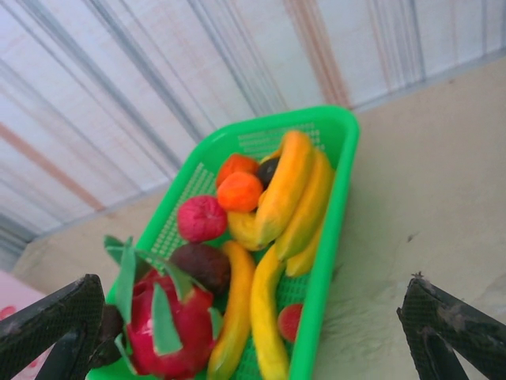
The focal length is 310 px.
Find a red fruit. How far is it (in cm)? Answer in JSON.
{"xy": [201, 217], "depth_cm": 40.6}
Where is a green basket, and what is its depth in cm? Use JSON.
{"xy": [330, 126], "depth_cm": 39.9}
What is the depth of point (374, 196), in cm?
39.7
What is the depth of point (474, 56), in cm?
48.5
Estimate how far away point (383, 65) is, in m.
0.502
